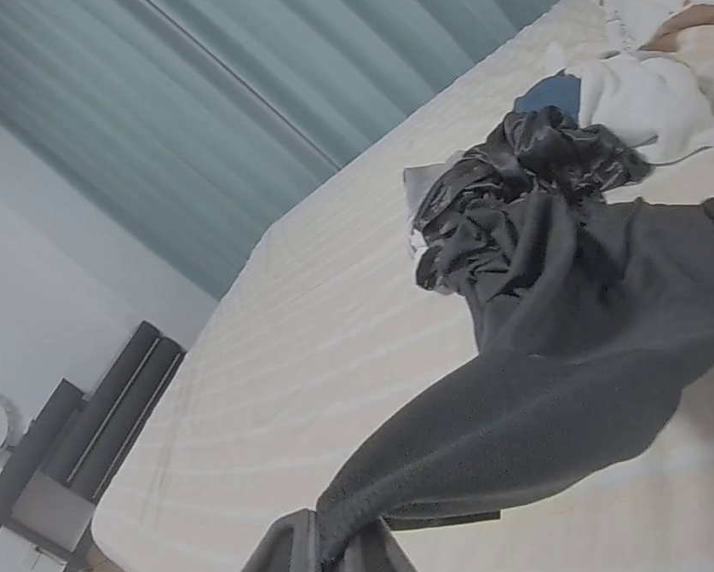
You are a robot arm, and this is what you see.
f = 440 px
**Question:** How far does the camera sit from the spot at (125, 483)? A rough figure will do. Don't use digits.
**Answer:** one hundred eleven centimetres

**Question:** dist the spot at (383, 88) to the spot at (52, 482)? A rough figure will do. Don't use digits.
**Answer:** two hundred ninety centimetres

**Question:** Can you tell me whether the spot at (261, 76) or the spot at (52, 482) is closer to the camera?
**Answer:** the spot at (261, 76)

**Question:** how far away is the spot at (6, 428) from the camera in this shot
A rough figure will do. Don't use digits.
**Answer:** two hundred twenty-two centimetres

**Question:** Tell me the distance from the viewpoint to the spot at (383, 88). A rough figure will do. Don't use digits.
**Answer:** one hundred seventy-one centimetres

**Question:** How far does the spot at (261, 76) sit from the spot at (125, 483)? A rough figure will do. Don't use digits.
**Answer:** one hundred sixty-seven centimetres

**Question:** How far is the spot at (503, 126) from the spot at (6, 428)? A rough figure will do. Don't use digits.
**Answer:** three hundred thirteen centimetres

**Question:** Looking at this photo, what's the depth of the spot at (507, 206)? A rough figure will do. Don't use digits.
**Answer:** fifty-one centimetres

